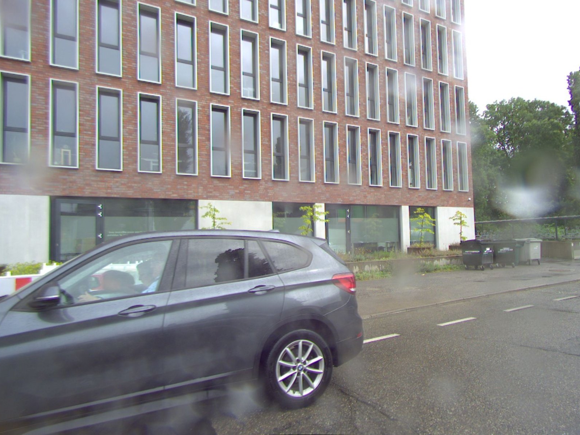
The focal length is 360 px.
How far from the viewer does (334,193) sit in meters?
17.4

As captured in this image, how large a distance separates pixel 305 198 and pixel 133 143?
739 cm

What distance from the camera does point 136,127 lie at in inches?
544

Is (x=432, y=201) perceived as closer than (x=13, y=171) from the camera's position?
No

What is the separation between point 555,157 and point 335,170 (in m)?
48.7

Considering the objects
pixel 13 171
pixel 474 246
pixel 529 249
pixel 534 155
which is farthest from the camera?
pixel 534 155

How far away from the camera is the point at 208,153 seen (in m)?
14.9

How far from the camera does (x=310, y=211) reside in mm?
14613

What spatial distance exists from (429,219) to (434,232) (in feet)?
2.60

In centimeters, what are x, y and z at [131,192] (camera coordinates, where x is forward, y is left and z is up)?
(1369, 586, 90)

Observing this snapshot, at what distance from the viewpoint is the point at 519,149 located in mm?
54394

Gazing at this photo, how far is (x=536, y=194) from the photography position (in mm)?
51300

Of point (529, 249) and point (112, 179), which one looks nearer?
point (112, 179)

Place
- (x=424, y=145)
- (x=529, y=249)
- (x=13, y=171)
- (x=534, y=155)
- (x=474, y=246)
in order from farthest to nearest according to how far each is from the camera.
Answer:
(x=534, y=155), (x=424, y=145), (x=529, y=249), (x=474, y=246), (x=13, y=171)

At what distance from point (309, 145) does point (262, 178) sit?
3037 millimetres

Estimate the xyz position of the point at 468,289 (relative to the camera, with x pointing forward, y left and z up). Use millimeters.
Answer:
(9334, -4824, -1864)

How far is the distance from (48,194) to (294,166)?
9.42m

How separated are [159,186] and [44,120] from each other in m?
4.13

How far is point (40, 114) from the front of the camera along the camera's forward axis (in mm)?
12605

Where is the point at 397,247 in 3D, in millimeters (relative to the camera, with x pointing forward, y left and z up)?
(17872, -5460, -1458)

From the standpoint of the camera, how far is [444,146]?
69.7ft

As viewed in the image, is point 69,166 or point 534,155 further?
point 534,155

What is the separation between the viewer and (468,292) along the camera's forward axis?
911 cm
